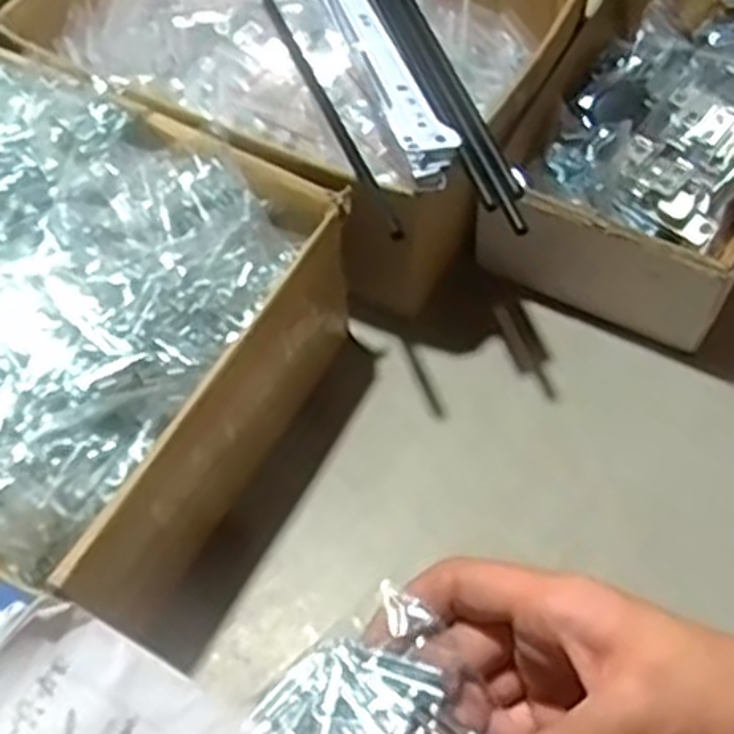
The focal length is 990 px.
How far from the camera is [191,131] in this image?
581 millimetres

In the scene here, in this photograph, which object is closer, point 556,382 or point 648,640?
point 648,640

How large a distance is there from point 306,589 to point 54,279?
0.218 meters

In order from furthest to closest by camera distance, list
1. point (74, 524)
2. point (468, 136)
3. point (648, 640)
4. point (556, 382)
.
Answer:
point (556, 382) > point (468, 136) > point (74, 524) > point (648, 640)

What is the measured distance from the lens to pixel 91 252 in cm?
51.3

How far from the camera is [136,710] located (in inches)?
15.94

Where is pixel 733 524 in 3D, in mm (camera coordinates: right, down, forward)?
(220, 94, 593)

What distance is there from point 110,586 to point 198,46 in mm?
364

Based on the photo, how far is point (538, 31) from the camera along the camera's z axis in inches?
27.65

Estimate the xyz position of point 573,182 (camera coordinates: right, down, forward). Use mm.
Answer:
(138, -123, 643)

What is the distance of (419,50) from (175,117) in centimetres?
15.4

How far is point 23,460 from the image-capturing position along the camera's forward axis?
471 mm

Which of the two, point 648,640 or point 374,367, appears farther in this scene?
point 374,367

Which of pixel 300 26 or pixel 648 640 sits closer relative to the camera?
pixel 648 640

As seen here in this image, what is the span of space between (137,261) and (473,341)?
231 mm

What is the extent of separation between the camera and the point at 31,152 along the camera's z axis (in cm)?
52.5

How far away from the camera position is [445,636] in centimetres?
37.5

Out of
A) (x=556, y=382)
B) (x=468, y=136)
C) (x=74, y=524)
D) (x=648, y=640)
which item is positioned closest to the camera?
(x=648, y=640)

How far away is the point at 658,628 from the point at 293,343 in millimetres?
272

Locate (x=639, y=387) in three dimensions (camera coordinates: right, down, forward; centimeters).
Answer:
(17.1, 1.3, 61.6)

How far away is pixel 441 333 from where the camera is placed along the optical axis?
0.649 meters

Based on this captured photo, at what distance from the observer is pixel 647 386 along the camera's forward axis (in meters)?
0.617

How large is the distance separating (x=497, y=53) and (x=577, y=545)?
0.348 meters
